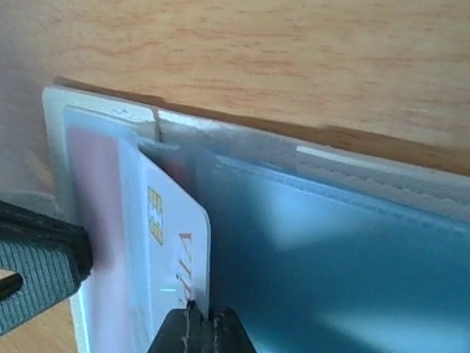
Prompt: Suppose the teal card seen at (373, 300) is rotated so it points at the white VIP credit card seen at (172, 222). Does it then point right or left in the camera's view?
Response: Left.

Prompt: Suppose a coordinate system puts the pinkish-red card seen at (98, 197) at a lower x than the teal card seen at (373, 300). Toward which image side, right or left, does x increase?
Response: Right.

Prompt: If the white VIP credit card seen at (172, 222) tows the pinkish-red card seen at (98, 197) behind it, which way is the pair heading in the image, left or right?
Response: Right.

